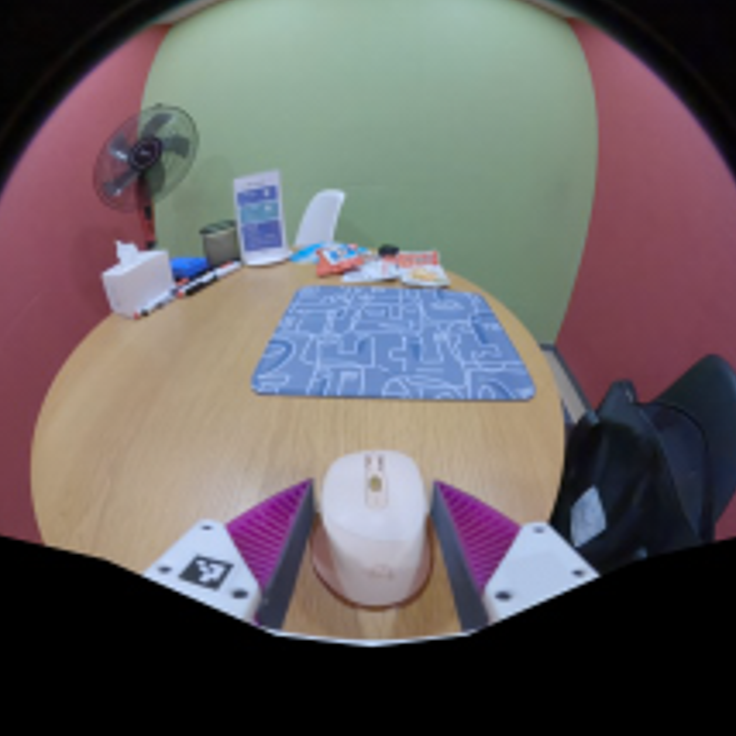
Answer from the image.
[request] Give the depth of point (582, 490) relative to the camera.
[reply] Point (582, 490) sits about 33.0 cm away.
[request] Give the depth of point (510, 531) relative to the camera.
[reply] Point (510, 531) sits about 9.7 cm away.
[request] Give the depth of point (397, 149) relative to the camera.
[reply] Point (397, 149) sits about 103.1 cm away.
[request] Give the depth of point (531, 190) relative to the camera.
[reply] Point (531, 190) sits about 107.8 cm away.
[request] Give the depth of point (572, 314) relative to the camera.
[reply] Point (572, 314) sits about 138.8 cm away.
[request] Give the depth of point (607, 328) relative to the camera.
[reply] Point (607, 328) sits about 108.6 cm away.
